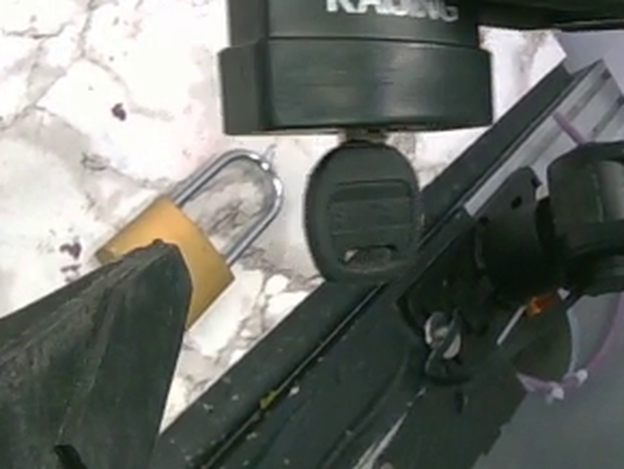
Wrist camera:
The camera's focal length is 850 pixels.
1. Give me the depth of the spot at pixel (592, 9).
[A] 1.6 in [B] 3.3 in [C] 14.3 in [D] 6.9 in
[D] 6.9 in
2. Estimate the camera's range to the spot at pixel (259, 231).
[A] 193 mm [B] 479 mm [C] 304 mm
[B] 479 mm
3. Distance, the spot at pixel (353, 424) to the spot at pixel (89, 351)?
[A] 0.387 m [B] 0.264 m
[A] 0.387 m
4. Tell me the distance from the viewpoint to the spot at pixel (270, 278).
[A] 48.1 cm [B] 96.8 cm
[A] 48.1 cm
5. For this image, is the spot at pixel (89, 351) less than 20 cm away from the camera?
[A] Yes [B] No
[A] Yes
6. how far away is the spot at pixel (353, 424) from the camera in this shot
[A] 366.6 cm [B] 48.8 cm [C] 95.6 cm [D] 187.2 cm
[B] 48.8 cm
